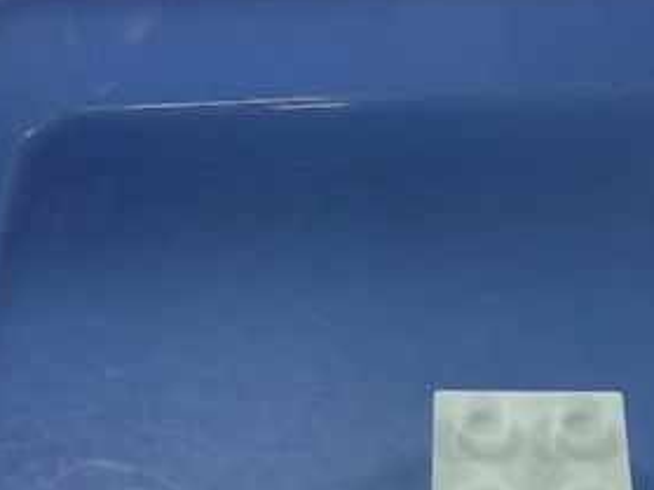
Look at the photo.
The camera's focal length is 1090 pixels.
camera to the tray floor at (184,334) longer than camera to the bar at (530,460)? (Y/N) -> Y.
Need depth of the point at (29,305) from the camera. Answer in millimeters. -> 230 millimeters.
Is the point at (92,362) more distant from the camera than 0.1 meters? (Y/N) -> Y.
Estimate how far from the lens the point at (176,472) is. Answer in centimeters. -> 20.1 centimeters.
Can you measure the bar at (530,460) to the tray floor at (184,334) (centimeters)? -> 8.1 centimeters.
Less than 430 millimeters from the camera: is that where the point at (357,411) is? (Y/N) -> Y.
